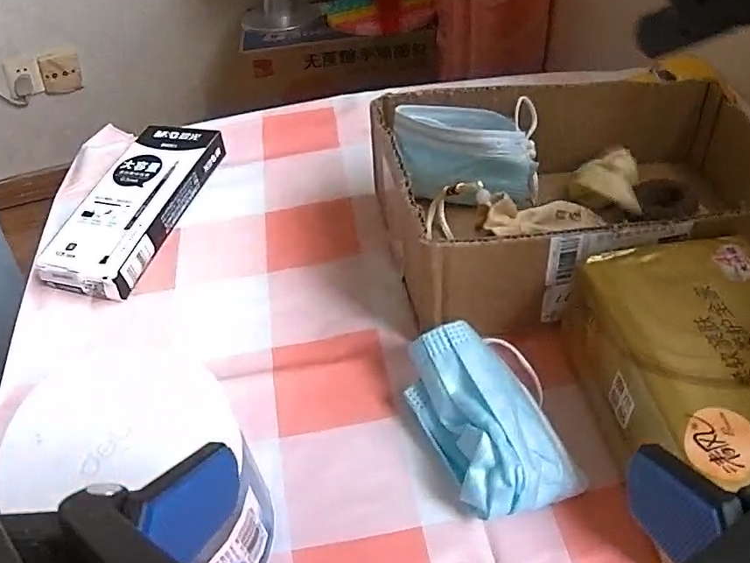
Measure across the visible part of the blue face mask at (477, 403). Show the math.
Physical size ~ 8.6 cm
Edges: (440, 326), (529, 510)
Apparent size = sqrt((529 - 440)**2 + (510 - 326)**2) = 204 px
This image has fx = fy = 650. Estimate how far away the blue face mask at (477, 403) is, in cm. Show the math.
Distance = focal length * physical size / apparent size = 650 * 8.6 / 204 = 27.4 cm
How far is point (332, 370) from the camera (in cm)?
31.7
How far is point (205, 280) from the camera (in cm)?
36.3
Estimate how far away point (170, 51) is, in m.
1.16
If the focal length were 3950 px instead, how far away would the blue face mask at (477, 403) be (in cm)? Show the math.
Distance = focal length * physical size / apparent size = 3950 * 8.6 / 204 = 166.5 cm
